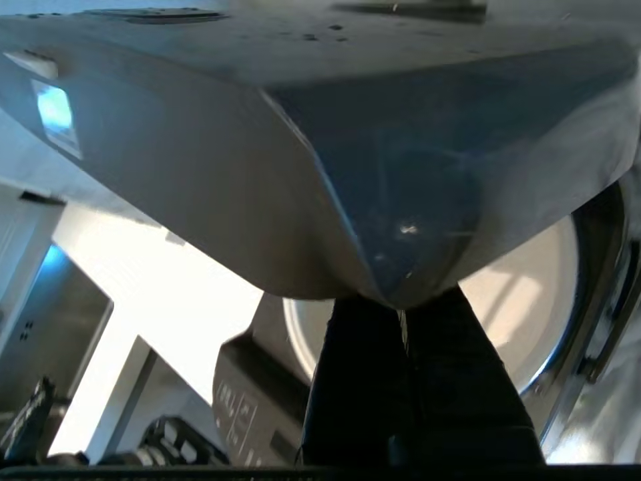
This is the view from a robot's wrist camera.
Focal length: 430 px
Q1. How far off is the point at x=237, y=362 from whoever took this picture, in cm? Return JSON.
A1. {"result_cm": 36.7}

Q2. From the viewpoint of this shot, is the point at x=203, y=318 under 40 cm away? Return JSON.
A2. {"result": false}

Q3. How far from the camera would you say the point at x=607, y=250 is, in cm? Return JSON.
A3. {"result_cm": 22.8}

Q4. Quick one: depth of the point at x=600, y=218, in cm? Return JSON.
A4. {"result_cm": 23.2}

Q5. How far away does the point at x=597, y=317 sit from the point where this was shot, in cm? Return JSON.
A5. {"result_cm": 22.8}

Q6. what is distance between the point at x=594, y=445 and the point at x=607, y=250
Use cm. Return JSON.
A6. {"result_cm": 19.7}

Q7. Work out how far the point at x=600, y=218 is from the point at x=597, y=317. Use cm. Return JSON.
A7. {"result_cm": 5.7}

Q8. What distance separates the point at x=237, y=362 from the point at x=203, y=318, in cm? Return JSON.
A8. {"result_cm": 28.5}

